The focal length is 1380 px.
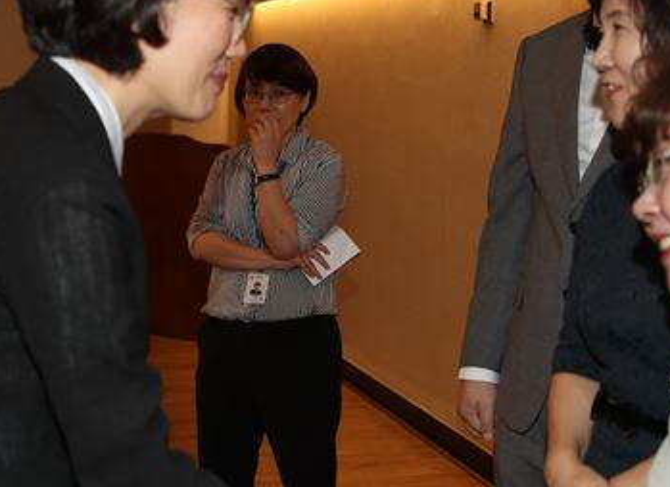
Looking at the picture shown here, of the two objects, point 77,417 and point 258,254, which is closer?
point 77,417

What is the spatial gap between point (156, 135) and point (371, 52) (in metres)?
2.64

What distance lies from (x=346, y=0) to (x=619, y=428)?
22.3 feet

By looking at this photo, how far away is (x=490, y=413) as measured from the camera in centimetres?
304

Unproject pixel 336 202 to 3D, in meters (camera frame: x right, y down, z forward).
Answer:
(0.01, -0.14, 4.64)

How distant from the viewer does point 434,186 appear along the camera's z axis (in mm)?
7172

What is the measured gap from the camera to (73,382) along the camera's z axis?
164 cm

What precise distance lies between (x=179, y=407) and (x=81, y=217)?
6266 millimetres

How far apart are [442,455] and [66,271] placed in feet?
17.6

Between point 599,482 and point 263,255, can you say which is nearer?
point 599,482

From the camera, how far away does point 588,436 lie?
2404 mm

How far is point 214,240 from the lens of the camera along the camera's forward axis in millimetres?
4515

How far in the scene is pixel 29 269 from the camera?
5.36 ft

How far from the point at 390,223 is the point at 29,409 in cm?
634

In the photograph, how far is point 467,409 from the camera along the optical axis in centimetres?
308

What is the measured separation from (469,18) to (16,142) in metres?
5.17

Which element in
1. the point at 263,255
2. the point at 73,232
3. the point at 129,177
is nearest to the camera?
the point at 73,232

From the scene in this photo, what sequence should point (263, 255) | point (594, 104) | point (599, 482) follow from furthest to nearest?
point (263, 255), point (594, 104), point (599, 482)

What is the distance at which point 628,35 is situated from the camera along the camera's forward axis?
2173mm

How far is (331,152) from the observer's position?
467cm

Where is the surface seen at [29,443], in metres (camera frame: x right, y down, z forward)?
(-0.37, 0.25, 1.71)

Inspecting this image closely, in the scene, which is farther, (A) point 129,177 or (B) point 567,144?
(A) point 129,177

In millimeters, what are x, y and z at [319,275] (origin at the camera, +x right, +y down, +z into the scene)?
(-49, 101, 4404)
